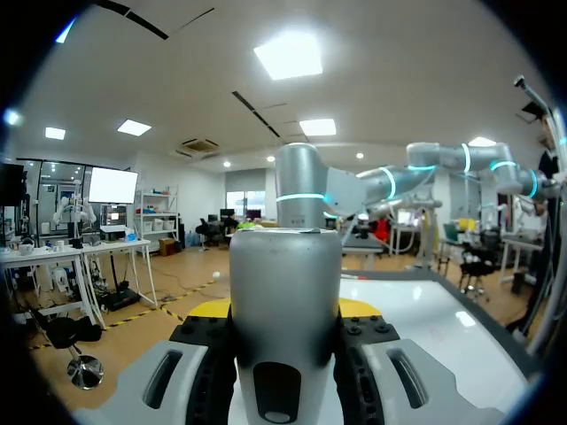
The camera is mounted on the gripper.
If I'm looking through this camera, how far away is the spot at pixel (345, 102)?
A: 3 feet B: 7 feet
B
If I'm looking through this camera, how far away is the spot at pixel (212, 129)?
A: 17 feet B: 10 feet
B
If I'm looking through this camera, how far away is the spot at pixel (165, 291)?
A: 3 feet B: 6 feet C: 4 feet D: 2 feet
B
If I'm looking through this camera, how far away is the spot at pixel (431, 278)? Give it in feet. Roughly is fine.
2 feet
